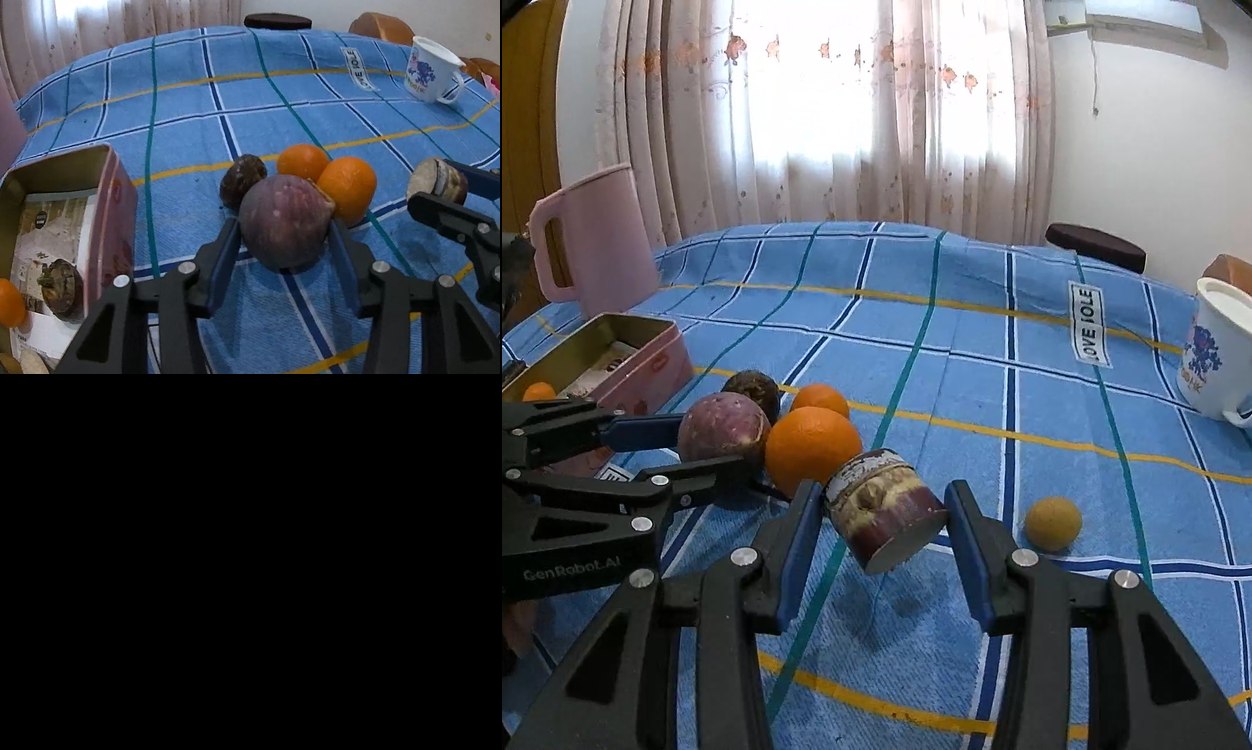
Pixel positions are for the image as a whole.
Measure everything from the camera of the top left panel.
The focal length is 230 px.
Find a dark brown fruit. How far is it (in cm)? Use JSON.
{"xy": [242, 181], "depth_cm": 13.4}
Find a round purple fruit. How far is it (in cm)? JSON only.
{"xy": [285, 223], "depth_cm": 10.2}
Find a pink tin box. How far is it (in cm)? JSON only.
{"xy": [114, 209], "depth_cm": 10.9}
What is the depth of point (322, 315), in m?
0.108
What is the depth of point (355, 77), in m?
0.342
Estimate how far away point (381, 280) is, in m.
0.067
